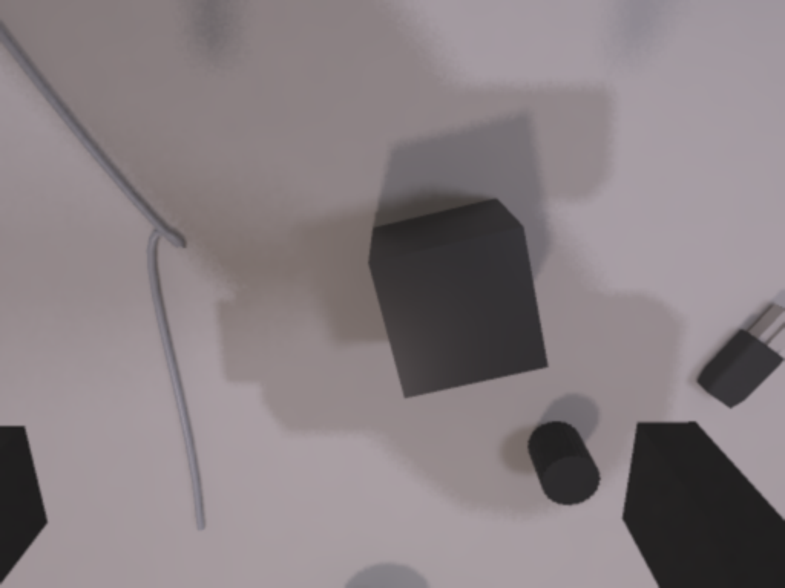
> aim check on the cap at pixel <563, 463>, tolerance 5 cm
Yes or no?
No.
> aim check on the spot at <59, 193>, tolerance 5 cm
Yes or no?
No.
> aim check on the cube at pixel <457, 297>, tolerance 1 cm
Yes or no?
No.
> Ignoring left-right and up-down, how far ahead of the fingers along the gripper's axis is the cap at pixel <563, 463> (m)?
0.103 m.
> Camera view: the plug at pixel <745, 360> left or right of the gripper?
Right.
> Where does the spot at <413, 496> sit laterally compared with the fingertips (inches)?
Right: 0.8 in.
